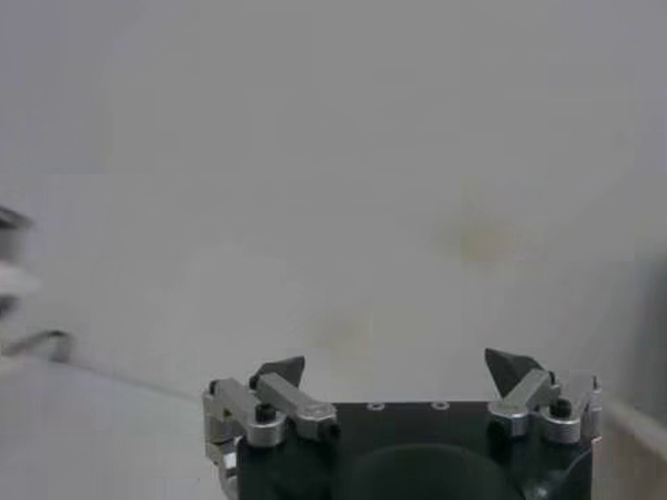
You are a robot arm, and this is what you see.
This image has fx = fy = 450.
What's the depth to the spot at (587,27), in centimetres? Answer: 60.7
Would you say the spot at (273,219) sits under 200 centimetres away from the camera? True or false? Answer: True
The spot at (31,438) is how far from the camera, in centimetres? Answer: 48.0
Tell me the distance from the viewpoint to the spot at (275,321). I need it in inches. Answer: 25.5
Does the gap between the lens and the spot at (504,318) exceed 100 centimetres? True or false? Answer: False
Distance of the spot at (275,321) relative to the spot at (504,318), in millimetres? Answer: 331
